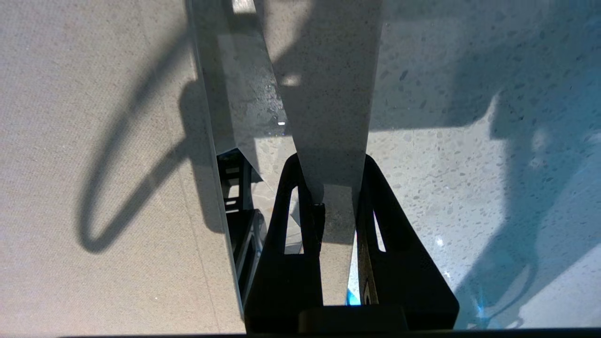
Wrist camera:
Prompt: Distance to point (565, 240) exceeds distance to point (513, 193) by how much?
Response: 1.5 inches

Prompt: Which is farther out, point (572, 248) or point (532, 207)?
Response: point (572, 248)

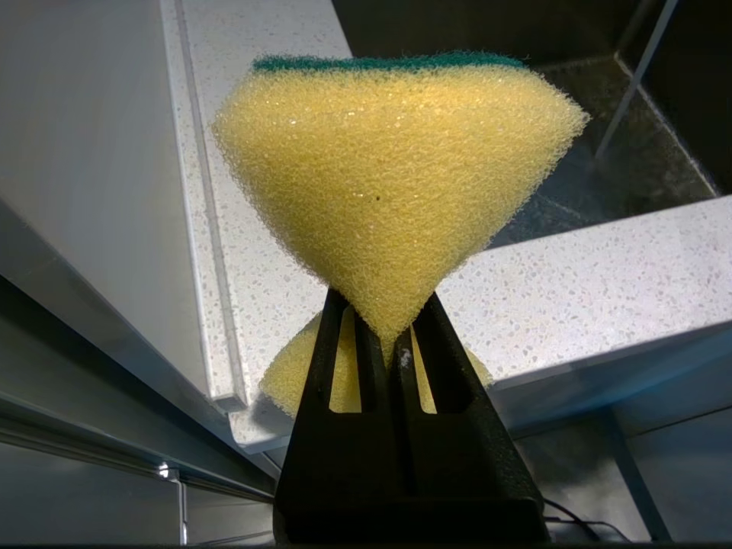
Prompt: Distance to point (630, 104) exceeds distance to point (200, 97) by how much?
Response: 13.1 inches

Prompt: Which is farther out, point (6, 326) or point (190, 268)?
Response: point (190, 268)

